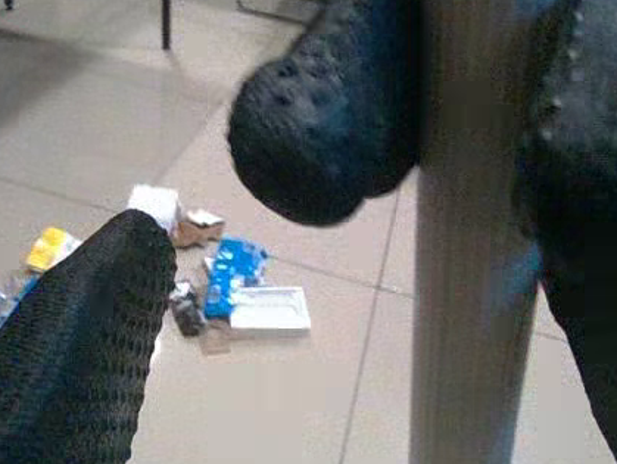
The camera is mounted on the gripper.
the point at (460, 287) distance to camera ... 10.1 cm
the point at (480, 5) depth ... 7.1 cm
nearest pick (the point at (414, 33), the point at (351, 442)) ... the point at (414, 33)
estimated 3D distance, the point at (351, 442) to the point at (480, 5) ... 100.1 cm
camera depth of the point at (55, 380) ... 6.3 cm
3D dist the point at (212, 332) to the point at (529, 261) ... 102.9 cm
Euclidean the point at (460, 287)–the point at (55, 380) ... 6.5 cm
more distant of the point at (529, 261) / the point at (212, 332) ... the point at (212, 332)
